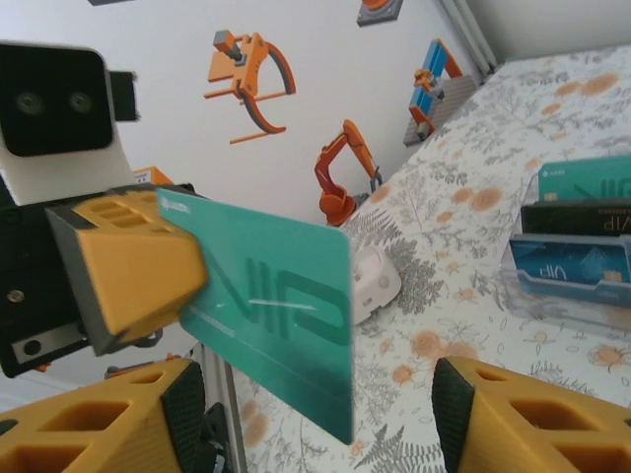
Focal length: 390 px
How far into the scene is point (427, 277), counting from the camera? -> ~46.0 centimeters.
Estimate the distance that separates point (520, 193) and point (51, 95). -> ~45.3 centimeters.
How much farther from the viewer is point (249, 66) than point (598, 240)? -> ~36.1 centimeters.
